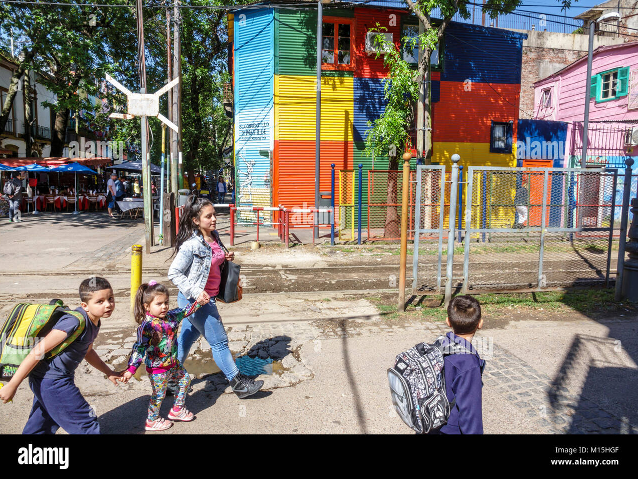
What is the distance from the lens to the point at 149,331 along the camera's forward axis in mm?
3391

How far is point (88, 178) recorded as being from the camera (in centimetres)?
3388

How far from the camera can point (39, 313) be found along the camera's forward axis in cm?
269

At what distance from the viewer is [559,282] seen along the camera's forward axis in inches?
344

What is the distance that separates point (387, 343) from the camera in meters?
5.58

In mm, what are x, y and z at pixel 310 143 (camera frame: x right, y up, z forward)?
(-316, 3576, 17812)

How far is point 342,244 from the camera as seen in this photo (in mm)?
13478

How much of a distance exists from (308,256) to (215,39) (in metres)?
18.6

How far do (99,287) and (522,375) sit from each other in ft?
12.8

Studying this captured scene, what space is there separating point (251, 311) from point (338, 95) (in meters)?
12.7

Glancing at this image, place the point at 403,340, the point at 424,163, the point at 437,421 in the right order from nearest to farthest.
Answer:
the point at 437,421 → the point at 403,340 → the point at 424,163

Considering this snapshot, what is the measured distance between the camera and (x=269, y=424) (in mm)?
3757

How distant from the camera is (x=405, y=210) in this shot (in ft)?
21.0

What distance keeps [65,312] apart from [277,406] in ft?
6.44

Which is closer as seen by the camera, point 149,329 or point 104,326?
point 149,329

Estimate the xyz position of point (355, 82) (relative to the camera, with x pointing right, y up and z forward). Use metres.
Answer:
(1.35, 5.87, 17.96)

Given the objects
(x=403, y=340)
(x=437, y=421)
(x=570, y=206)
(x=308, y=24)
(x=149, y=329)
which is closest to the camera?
(x=437, y=421)

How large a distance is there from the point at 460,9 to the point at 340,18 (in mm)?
4749

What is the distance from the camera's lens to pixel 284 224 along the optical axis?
13.5 metres

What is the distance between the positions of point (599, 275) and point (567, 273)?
732mm

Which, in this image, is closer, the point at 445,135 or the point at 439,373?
the point at 439,373

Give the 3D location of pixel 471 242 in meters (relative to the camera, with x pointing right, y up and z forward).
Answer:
(4.22, -0.08, 13.29)

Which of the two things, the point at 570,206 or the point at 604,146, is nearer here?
the point at 570,206
